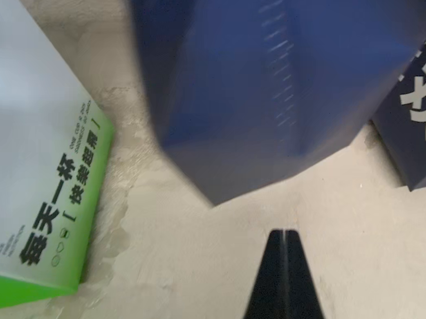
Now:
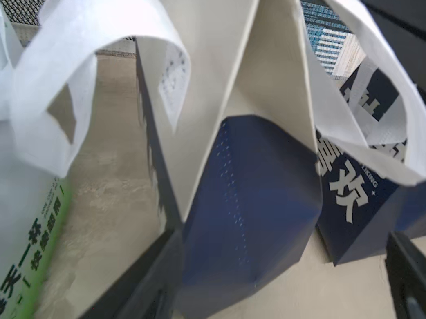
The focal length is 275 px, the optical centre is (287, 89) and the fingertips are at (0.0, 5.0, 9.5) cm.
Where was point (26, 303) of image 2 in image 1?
[75, 235]
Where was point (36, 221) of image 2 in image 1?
[65, 157]
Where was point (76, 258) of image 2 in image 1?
[127, 188]
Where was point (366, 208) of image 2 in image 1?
out of view
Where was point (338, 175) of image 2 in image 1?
[412, 84]
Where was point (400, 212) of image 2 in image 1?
out of view
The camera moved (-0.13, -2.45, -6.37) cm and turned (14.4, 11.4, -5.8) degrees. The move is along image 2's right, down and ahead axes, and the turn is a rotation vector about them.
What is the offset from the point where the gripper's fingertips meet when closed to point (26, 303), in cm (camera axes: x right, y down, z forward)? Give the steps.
Match in image 1: (75, 235)
Lens distortion: small
With the camera's turn undone = (75, 235) rotated by (-14.4, -11.4, 5.8) degrees = (-122, 356)
Shift in x = -122 - 26 = -148 px
Pixels from centre = -122 - 287 = -409 px
Depth = (focal length * move right - pixels from centre * move ahead) / shift = (275 * (-0.13) - (-409) * (-6.37)) / (-148) = (-35.75 - 2605.33) / (-148) = -2641.08 / (-148) = 17.8 cm
Right of the camera: about -16.9 cm
Down from the camera: about 13.0 cm
From the fingertips = (right, down, depth) - fingertips = (-16.9, 13.0, 17.8) - (0.0, 5.0, 9.5) = (-16.9, 8.0, 8.3) cm
Would the fingertips close on that exact spot? no
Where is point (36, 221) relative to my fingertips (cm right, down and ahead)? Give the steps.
Match in image 1: (65, 157)
Lens distortion: small
With the camera's turn undone = (65, 157) rotated by (-14.4, -11.4, 5.8) degrees = (-91, 229)
Shift in x = -91 - 36 = -127 px
Pixels from centre = -91 - 287 = -378 px
Depth = (focal length * move right - pixels from centre * move ahead) / shift = (275 * (-0.13) - (-378) * (-6.37)) / (-127) = (-35.75 - 2407.86) / (-127) = -2443.61 / (-127) = 19.2 cm
Right of the camera: about -17.5 cm
Down from the camera: about 8.7 cm
From the fingertips = (right, down, depth) - fingertips = (-17.5, 8.7, 19.2) - (0.0, 5.0, 9.5) = (-17.5, 3.7, 9.7) cm
Would the fingertips close on that exact spot? no
